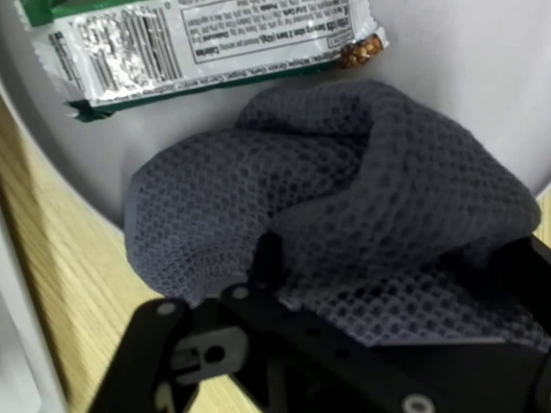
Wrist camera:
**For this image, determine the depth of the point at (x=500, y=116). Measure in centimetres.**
19.4 centimetres

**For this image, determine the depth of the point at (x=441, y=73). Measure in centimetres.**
18.5 centimetres

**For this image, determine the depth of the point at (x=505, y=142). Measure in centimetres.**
20.0 centimetres

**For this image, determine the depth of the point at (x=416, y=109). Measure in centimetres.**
12.5 centimetres

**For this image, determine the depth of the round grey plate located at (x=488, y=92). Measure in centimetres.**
18.9 centimetres

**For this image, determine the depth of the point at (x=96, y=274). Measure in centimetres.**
24.2 centimetres

